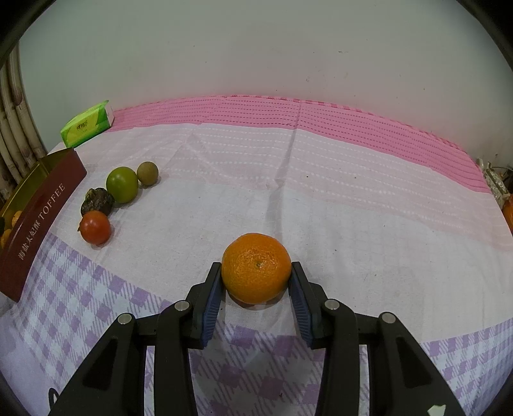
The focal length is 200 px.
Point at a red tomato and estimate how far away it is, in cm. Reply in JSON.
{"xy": [95, 226], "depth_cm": 12.5}
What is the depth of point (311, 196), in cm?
16.8
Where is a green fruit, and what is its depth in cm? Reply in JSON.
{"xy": [121, 181], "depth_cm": 15.2}
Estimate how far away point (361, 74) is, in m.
0.26
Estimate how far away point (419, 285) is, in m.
0.11
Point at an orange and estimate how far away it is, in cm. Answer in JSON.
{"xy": [255, 266], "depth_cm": 10.0}
